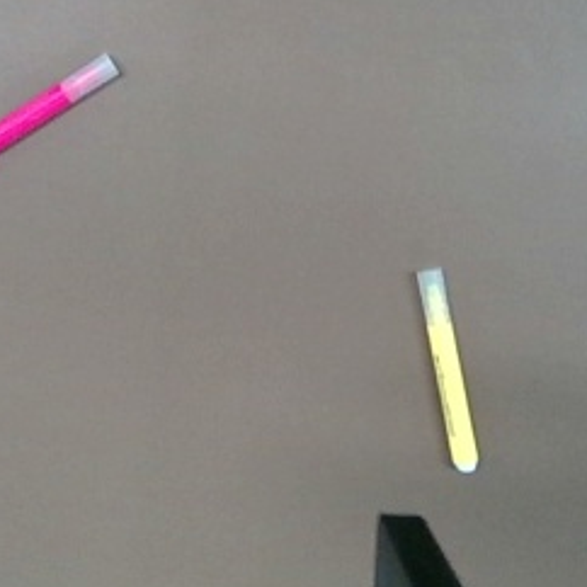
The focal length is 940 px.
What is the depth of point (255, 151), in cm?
60.4
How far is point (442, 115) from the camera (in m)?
0.597
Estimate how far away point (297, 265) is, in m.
0.608
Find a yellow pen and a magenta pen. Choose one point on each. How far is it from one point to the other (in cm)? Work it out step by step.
Yellow pen: pixel (432, 280), depth ≈ 60.0 cm
Magenta pen: pixel (98, 73), depth ≈ 60.3 cm
Gap in the image plane ≈ 25.1 cm
Depth gap = 60.3 − 60.0 = 0.3 cm
Distance = √(gap in the image plane² + depth gap²) = √(25.1² + 0.3²) = 25.1 cm
